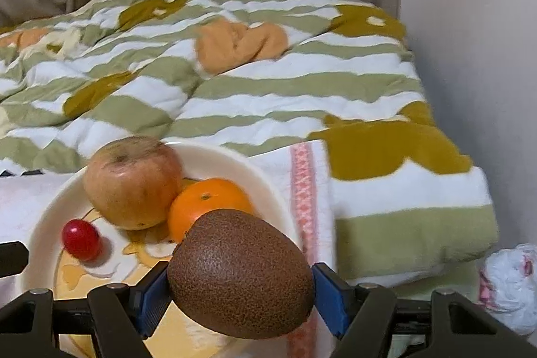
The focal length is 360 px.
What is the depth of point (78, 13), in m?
1.078
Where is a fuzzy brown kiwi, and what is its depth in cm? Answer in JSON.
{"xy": [241, 279], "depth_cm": 11.3}
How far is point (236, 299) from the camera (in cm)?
11.2
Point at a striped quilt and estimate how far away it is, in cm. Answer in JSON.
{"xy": [33, 95], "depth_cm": 76.7}
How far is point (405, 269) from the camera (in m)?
0.377
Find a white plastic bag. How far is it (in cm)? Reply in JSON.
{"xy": [517, 277], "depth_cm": 44.5}
